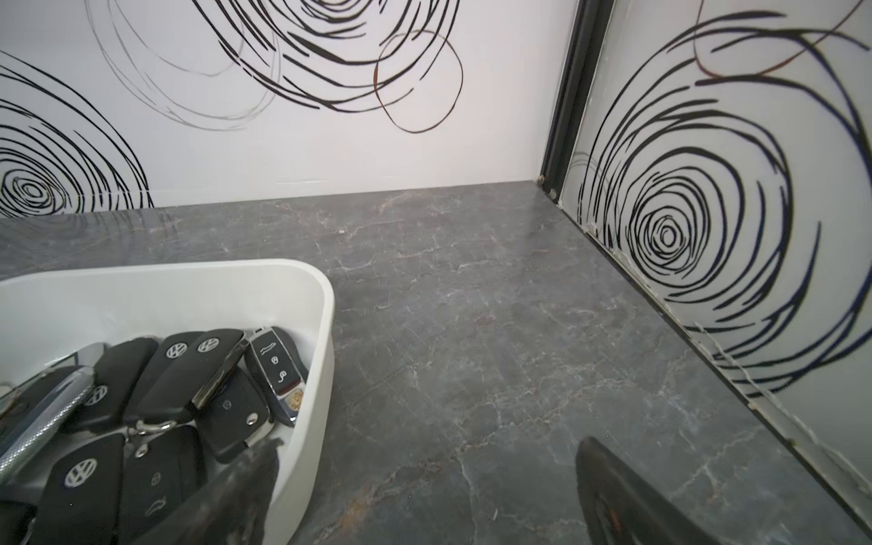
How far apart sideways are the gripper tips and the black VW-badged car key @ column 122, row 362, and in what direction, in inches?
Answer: Something like 8.3 inches to the left.
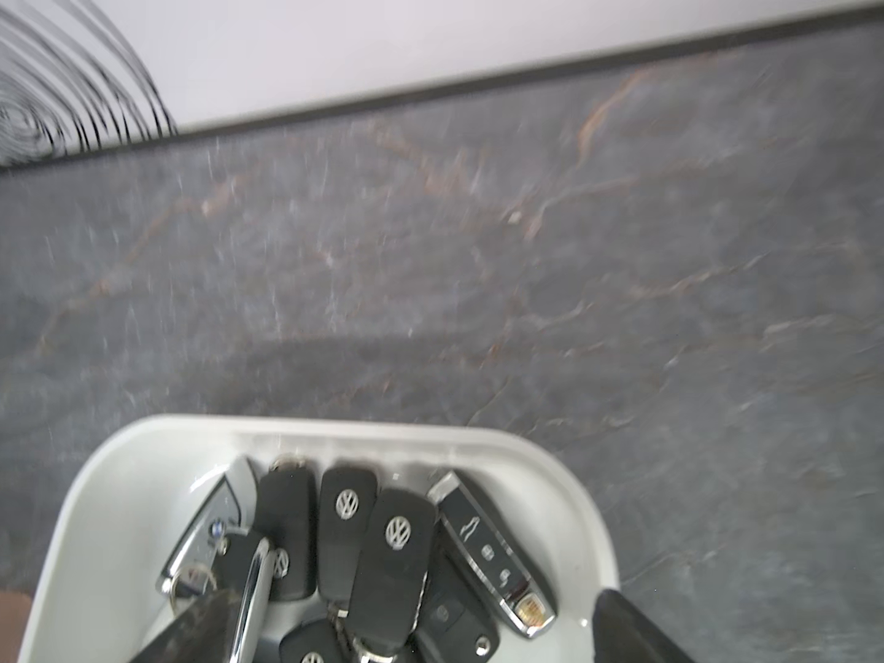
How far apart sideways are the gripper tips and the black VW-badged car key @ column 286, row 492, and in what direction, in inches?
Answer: Something like 2.8 inches to the left.
